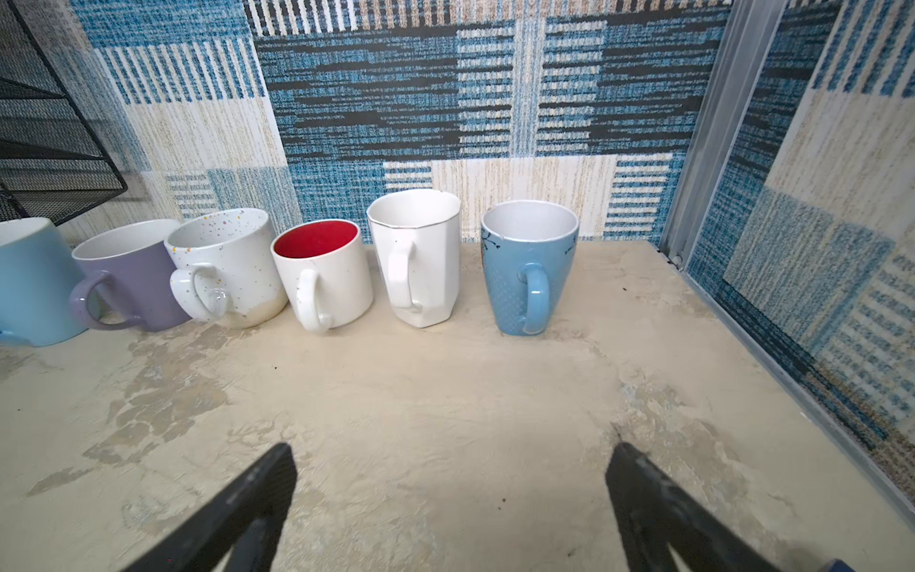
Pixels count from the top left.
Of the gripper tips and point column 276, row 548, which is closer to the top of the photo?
The gripper tips.
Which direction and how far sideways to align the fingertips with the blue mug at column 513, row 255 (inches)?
Right: 1.9 in.
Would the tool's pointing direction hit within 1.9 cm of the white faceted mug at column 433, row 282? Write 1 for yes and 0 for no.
0
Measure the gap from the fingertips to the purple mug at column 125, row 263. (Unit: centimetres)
36.8 cm.
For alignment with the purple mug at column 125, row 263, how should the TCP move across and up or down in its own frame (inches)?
Left: 11.7 in / down: 1.2 in.
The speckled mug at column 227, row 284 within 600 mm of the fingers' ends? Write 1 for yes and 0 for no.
1
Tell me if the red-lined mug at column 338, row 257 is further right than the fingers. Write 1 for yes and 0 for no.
0
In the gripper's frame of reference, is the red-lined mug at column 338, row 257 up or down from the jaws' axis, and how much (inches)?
Down: 1.0 in.
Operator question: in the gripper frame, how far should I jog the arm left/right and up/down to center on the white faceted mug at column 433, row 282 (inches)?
Left: 0.5 in / down: 1.6 in.
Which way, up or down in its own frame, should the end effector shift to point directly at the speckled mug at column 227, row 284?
Down.
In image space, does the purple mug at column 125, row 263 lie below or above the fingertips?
Above.
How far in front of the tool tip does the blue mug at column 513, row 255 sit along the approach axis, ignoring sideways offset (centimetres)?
16.7 cm.
